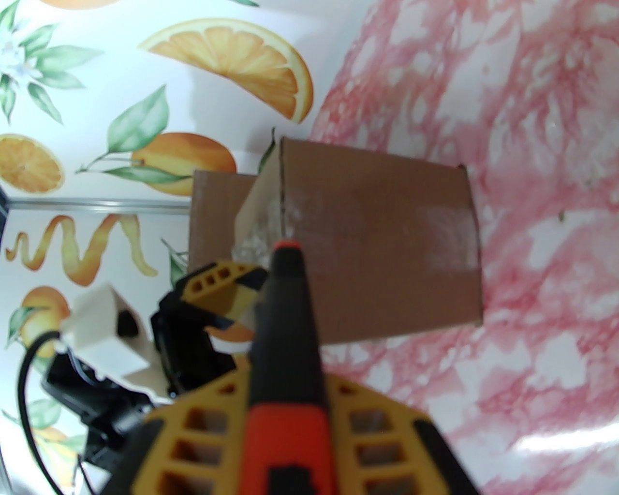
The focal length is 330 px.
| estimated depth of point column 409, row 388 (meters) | 0.297 |
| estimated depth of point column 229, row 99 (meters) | 0.589 |
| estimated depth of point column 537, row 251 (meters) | 0.169 |
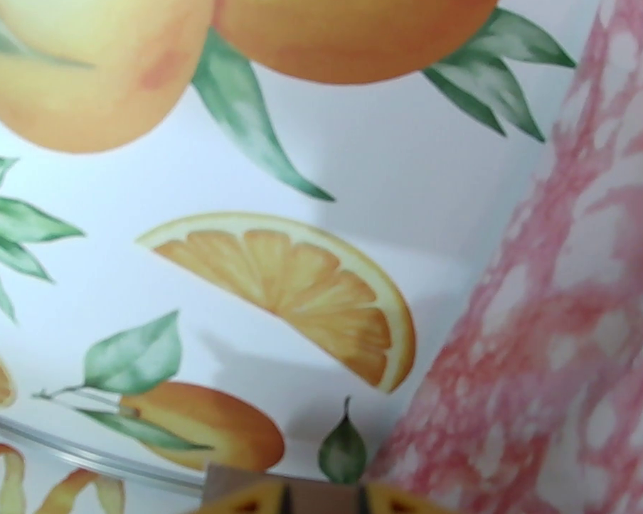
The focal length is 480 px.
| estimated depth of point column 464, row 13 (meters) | 0.332 |
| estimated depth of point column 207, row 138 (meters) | 0.414 |
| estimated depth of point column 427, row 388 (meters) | 0.528 |
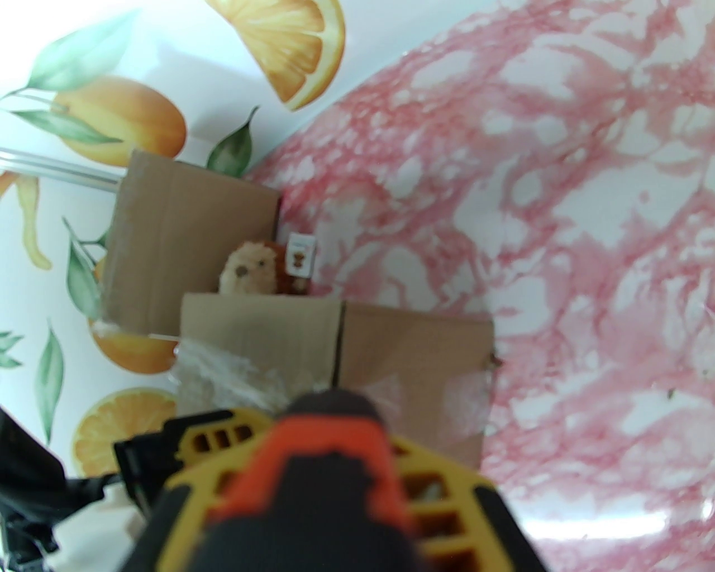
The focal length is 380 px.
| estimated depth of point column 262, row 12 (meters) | 0.352 |
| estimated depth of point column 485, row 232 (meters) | 0.292 |
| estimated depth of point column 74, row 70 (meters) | 0.372 |
